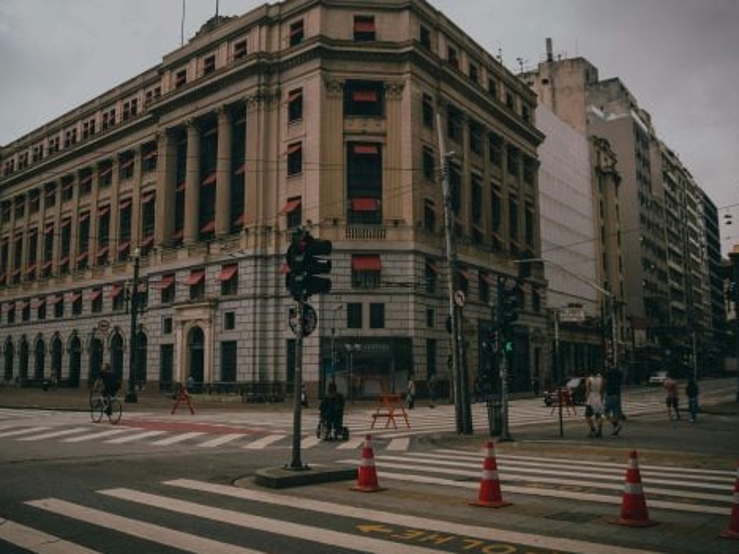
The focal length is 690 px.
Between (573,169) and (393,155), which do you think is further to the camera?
(573,169)

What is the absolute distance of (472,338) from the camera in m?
44.8

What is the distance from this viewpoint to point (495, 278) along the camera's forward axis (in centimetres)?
4660

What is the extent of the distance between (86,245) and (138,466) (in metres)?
49.5

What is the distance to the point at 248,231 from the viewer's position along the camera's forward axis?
4140 cm

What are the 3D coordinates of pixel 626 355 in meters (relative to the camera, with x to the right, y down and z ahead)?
(29.08, 8.91, 78.63)

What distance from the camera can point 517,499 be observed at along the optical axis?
882 cm

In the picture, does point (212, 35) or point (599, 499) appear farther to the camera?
point (212, 35)

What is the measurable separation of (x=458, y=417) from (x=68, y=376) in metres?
46.2

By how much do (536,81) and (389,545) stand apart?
77.7m

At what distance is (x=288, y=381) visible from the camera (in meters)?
39.7

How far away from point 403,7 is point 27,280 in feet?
143

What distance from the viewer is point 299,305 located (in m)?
11.0

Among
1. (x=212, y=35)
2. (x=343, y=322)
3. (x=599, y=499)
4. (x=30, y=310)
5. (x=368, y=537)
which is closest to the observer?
(x=368, y=537)

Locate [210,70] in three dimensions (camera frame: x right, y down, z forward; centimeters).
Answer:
(-1080, -1408, 4601)

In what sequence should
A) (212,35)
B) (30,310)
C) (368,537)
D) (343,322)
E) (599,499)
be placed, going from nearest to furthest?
(368,537) < (599,499) < (343,322) < (212,35) < (30,310)

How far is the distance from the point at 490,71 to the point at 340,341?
82.4 ft

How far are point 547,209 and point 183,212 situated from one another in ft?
112

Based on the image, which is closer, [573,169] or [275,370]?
[275,370]

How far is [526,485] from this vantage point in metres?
9.97

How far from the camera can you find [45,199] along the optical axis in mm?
62694

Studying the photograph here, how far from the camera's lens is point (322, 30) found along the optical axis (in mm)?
40294

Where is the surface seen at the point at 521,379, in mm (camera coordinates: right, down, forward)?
(11142, 7485, 50665)
